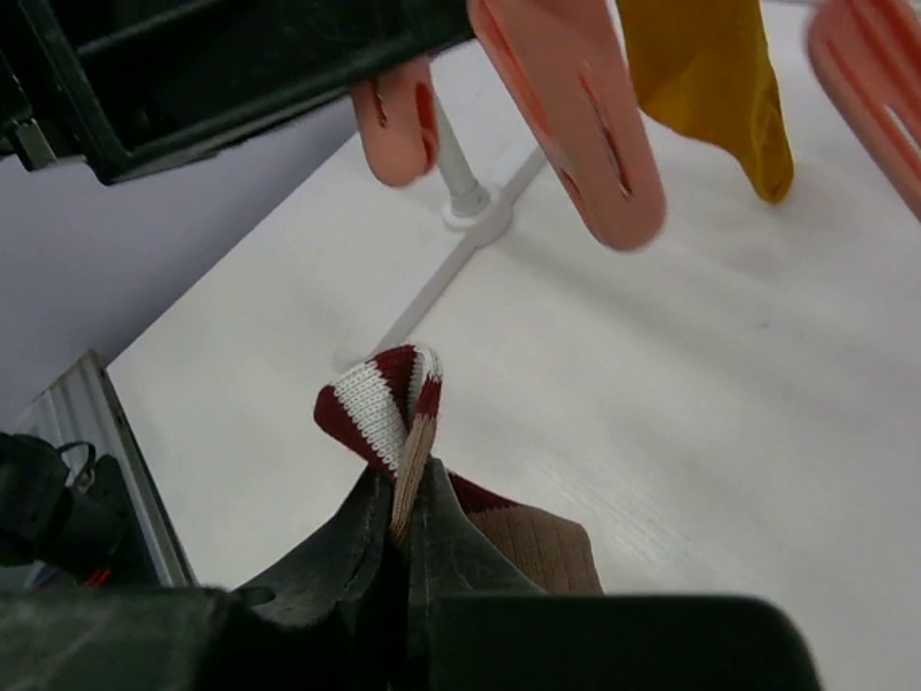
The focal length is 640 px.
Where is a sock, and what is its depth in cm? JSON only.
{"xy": [723, 57], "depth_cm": 32.3}
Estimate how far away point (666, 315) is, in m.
0.43
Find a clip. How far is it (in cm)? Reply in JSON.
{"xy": [396, 113], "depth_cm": 14.4}
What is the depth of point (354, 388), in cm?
13.3
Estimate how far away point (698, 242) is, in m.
0.45
